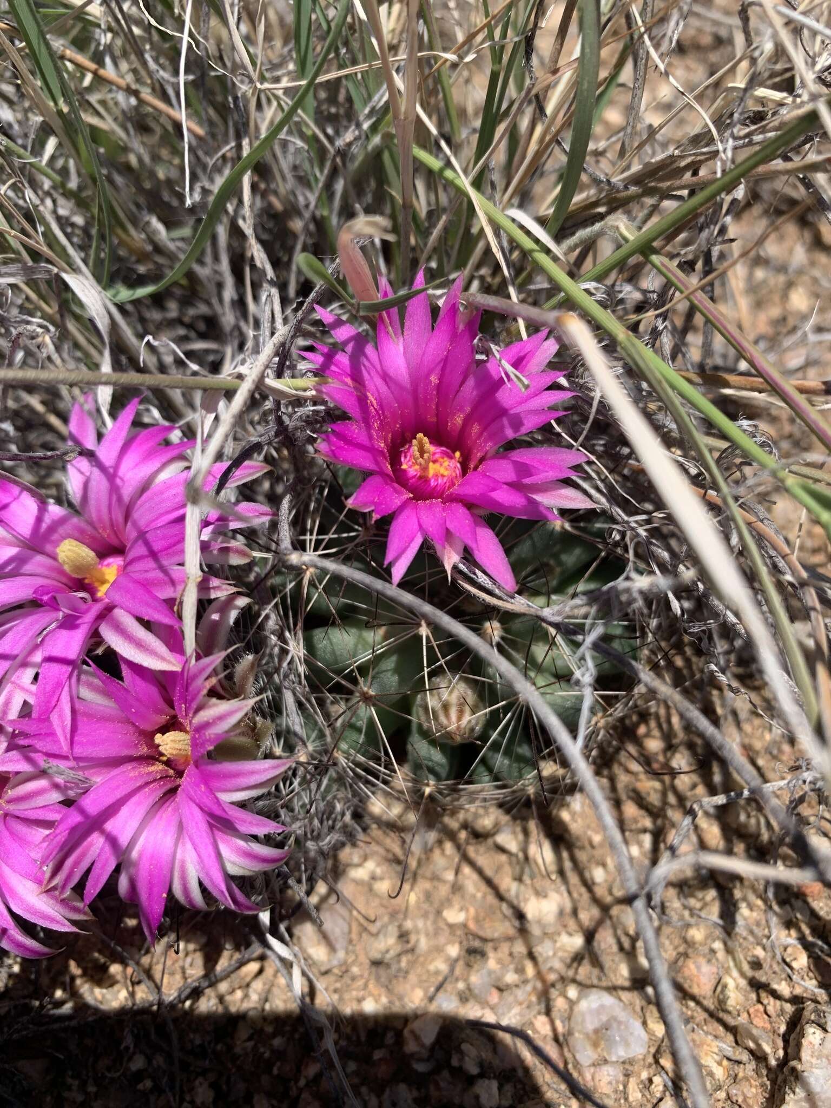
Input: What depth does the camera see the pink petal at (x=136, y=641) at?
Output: 0.171 meters.
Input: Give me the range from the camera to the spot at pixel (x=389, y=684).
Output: 0.205 meters.
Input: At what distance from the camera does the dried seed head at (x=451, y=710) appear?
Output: 0.198 meters.
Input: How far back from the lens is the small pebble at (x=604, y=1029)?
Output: 0.207 meters.
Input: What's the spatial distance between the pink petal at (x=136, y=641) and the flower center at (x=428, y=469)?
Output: 0.057 meters.
